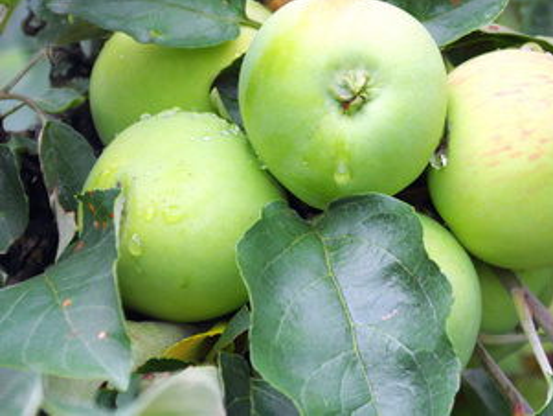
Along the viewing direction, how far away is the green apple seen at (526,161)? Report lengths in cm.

43.1

